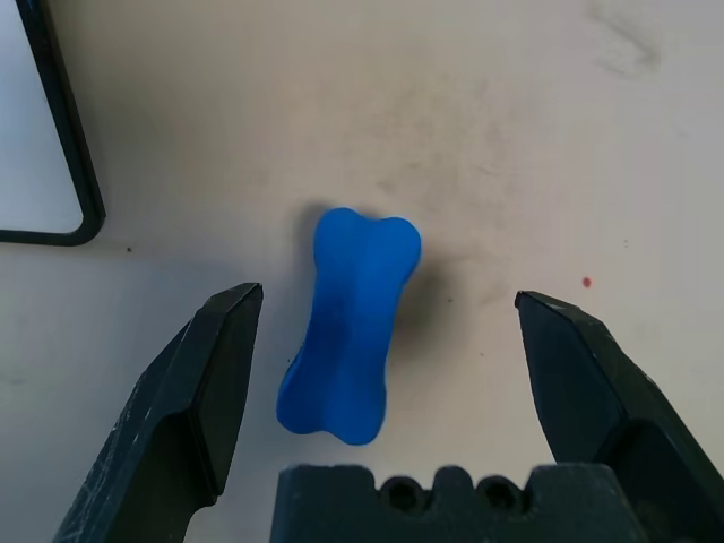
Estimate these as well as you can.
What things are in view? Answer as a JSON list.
["blue bone-shaped object", "black gripper", "black-edged object with a pale grey face", "whitish surface"]
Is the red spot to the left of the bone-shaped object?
No, the red spot is to the right of it.
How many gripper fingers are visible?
Two fingers
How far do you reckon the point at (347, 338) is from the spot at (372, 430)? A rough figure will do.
1 inch
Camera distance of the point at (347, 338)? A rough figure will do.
5 inches
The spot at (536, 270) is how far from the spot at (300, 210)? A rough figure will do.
3 inches
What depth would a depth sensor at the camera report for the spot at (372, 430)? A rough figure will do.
5 inches
